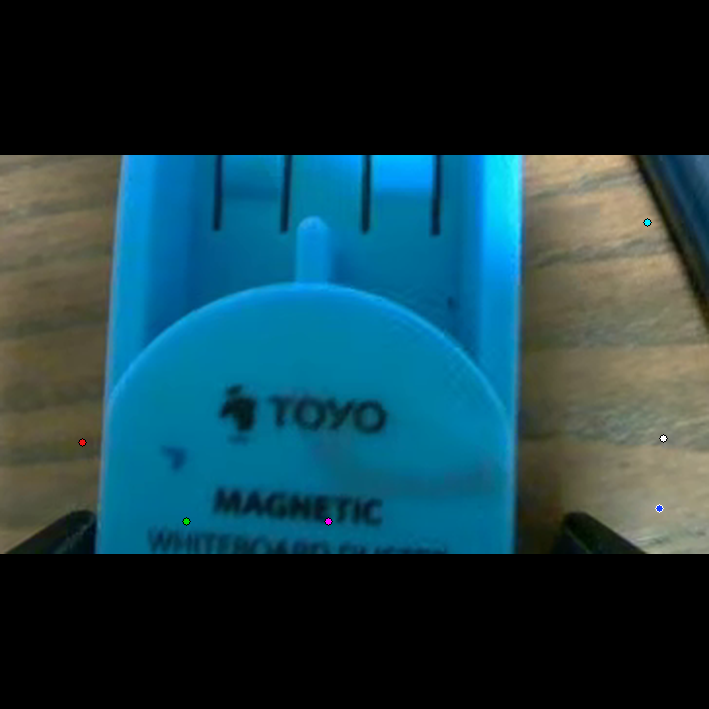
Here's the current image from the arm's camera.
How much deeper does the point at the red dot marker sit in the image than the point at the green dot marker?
about 2.9 cm

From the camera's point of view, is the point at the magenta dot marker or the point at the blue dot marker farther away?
the point at the blue dot marker

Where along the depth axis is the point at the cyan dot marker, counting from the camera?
about 10.3 cm

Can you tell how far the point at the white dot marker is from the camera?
about 10.2 cm

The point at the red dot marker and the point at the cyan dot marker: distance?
about 9.9 cm

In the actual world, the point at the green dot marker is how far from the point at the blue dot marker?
about 7.2 cm

